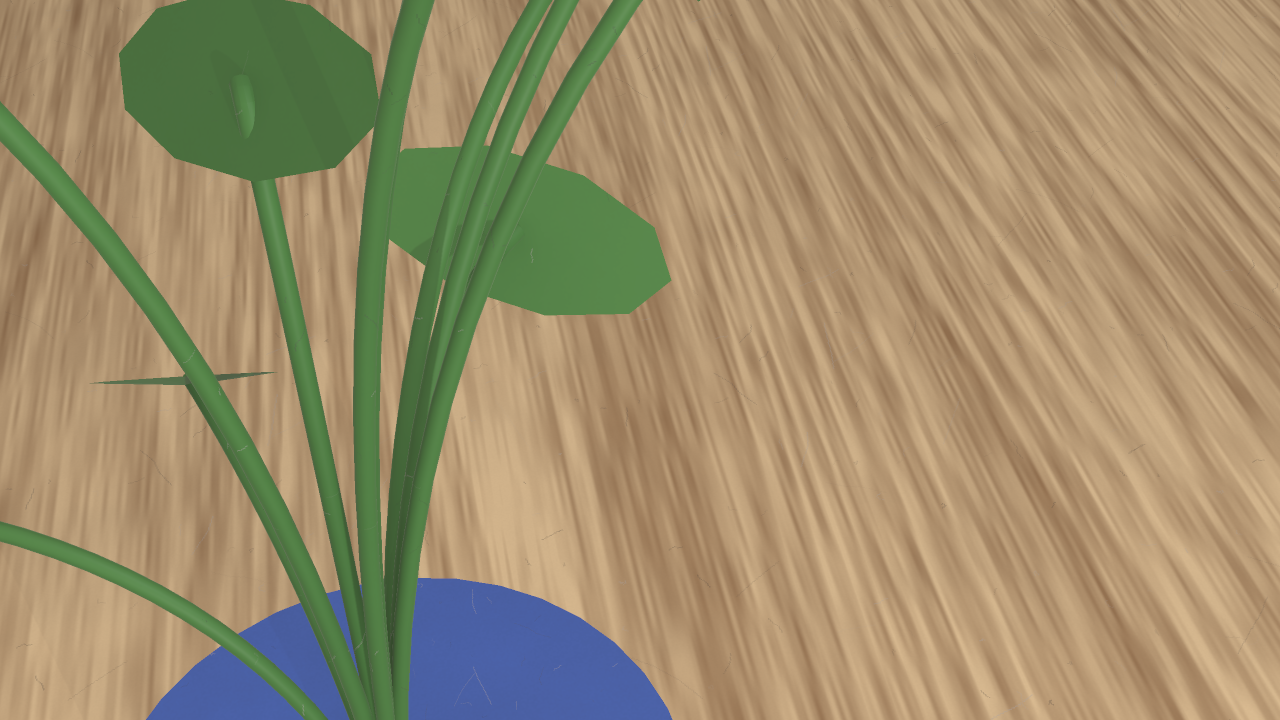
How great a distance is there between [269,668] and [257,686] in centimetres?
6.4

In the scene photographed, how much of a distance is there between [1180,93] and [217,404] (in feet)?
2.26

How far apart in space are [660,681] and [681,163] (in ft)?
1.05

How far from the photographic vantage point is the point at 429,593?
412 millimetres

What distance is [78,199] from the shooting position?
0.751 feet

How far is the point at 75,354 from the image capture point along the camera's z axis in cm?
67.5

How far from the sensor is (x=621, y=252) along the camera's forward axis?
31.5cm

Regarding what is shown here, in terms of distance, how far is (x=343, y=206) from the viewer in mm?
754

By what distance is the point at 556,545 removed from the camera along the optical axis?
59.2 centimetres

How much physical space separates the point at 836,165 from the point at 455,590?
0.43 metres

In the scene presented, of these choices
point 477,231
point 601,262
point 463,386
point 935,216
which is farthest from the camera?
point 935,216

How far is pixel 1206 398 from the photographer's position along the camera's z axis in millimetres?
651

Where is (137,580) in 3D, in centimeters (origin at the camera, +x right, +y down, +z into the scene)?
(-10.4, 4.6, 31.7)

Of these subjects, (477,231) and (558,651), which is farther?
(558,651)

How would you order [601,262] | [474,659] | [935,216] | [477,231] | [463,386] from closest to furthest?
1. [477,231]
2. [601,262]
3. [474,659]
4. [463,386]
5. [935,216]

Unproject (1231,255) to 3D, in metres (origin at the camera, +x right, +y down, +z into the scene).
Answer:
(0.280, -0.049, 0.722)

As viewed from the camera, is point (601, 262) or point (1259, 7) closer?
point (601, 262)

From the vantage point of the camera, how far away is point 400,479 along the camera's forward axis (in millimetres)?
311

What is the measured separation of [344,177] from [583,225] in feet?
1.58

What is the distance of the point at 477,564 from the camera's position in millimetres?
585

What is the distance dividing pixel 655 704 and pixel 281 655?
0.10 meters

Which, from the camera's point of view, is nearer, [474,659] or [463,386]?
[474,659]

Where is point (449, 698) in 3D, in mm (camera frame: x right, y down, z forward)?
(-48, 86, 387)
